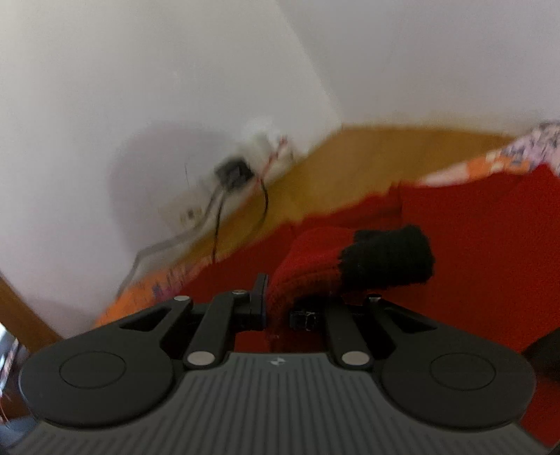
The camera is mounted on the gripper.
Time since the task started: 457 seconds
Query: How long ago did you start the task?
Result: 457 seconds ago
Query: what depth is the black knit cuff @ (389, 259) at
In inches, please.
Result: 3.2 inches
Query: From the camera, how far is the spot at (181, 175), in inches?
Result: 17.2 inches
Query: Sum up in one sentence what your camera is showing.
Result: My camera shows my black gripper at a piece of red fabric with a black end, with more red cloth, a brown panel and a pale wall behind it.
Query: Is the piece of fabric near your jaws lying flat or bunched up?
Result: Bunched up
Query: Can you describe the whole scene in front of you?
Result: Red fabric with a black end is bunched up between the black jaws of my gripper, and more red fabric is spread out behind it. Further back there is a brown panel against a pale wall, with cables plugged in at the wall. Some colourful patterned fabric shows beyond the red cloth.
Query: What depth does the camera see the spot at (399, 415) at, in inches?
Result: 1.4 inches
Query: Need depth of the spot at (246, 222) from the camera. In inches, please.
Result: 17.7 inches
